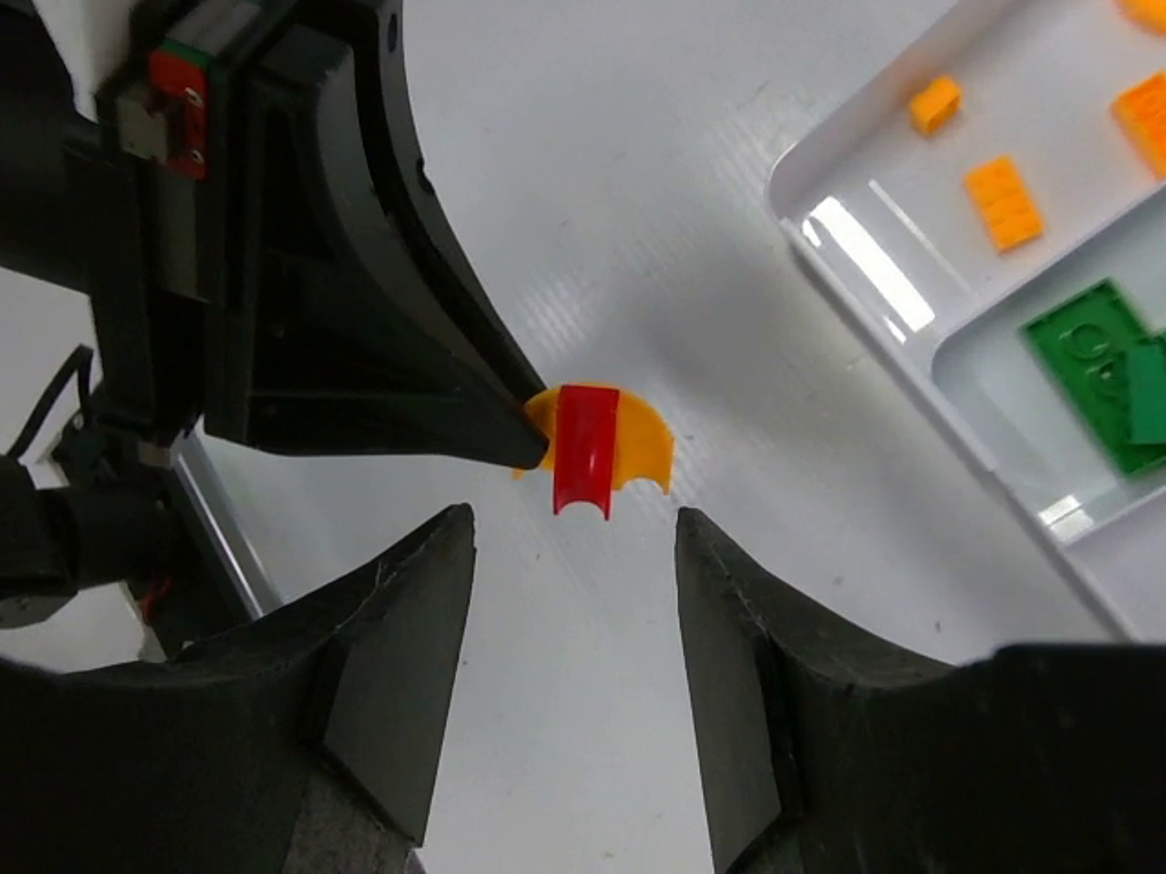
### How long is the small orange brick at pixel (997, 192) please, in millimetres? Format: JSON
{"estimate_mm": 33}

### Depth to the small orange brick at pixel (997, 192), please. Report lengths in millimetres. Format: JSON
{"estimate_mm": 264}

